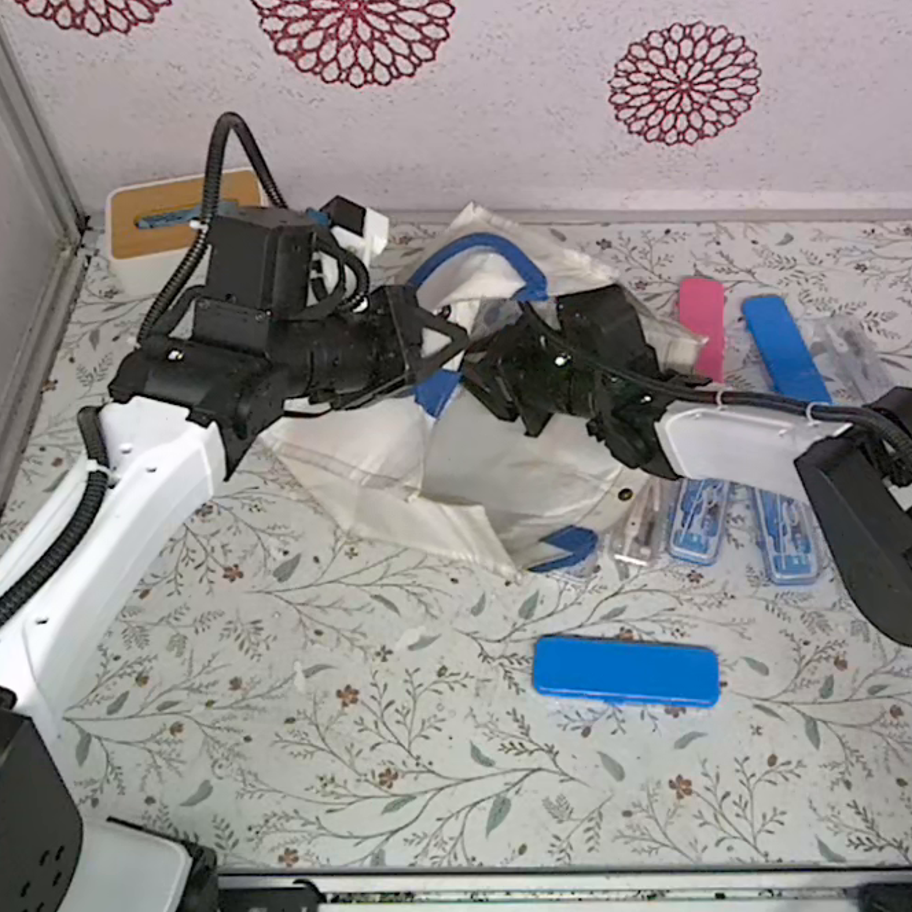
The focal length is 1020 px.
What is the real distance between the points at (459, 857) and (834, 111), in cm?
86.8
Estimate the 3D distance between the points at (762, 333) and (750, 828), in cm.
50.9
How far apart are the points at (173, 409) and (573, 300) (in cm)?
37.7
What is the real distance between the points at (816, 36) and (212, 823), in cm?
95.1
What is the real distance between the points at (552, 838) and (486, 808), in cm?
5.7
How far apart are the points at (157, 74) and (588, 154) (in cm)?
49.9
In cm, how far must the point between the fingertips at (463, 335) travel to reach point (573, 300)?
10.4
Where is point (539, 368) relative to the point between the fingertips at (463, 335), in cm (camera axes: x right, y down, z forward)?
6.1, 3.1, 9.9
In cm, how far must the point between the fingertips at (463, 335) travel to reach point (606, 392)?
12.4
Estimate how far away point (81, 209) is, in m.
1.268
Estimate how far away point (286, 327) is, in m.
0.668
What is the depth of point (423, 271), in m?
0.900
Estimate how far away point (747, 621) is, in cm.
92.1
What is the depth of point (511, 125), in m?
1.190
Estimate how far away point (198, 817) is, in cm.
81.9
